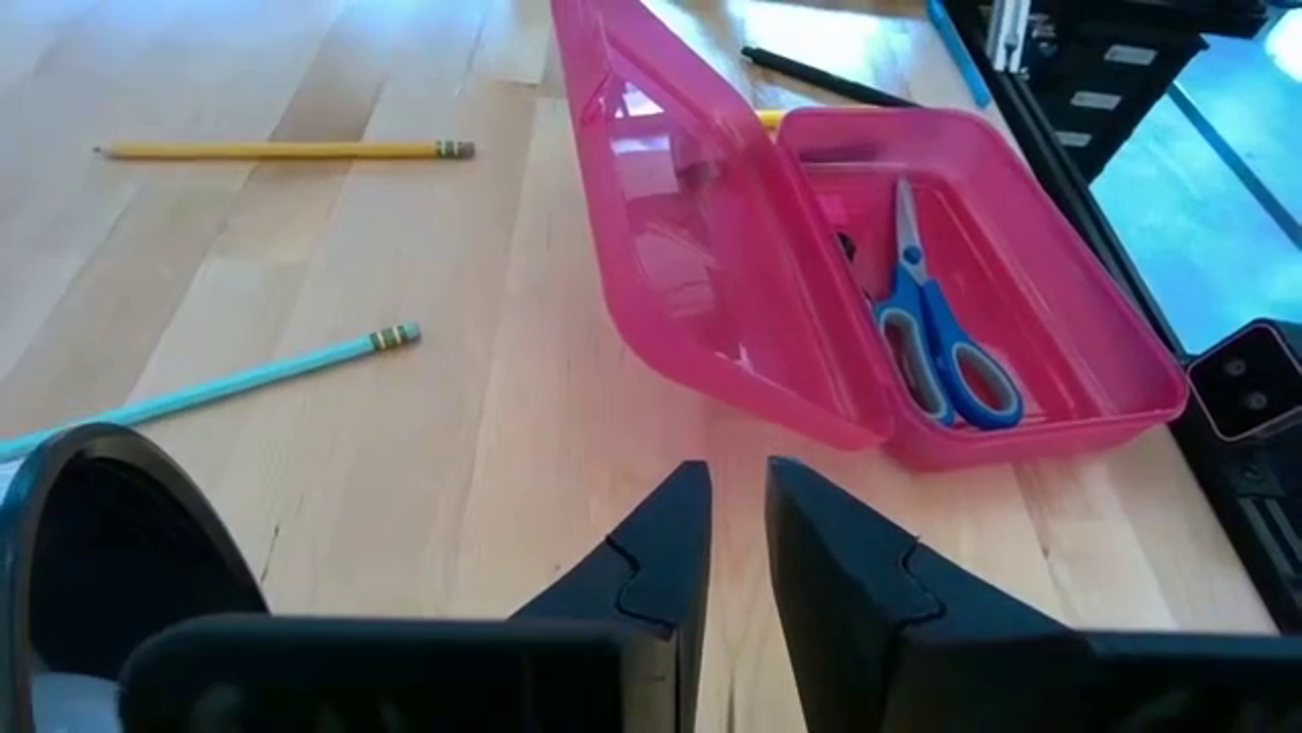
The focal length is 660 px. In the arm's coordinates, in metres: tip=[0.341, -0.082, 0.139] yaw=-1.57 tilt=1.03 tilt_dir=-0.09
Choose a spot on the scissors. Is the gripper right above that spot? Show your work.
Scissors: at (934, 334)
Spot straight below the gripper: (622, 697)
Error right in the picture ≈ 0.144 m
Error up in the picture ≈ 0.162 m
Picture right, in the arm's axes = (cos(yaw), sin(yaw)) = (cos(-1.57), sin(-1.57)) = (0.001, -1.000)
Picture up, in the arm's axes = (-sin(yaw), cos(yaw)) = (1.000, 0.001)
Move = error right · picture right + error up · picture up = 0.144 · (0.001, -1.000) + 0.162 · (1.000, 0.001) = (0.162, -0.144) m
Target = tip + move = (0.341, -0.082) + (0.162, -0.144) = (0.503, -0.226) m
Length of the move = √(0.162² + (-0.144)²) = 0.217 m
Lined up (within 0.02 m)? 0.217 ≥ 0.02, so no
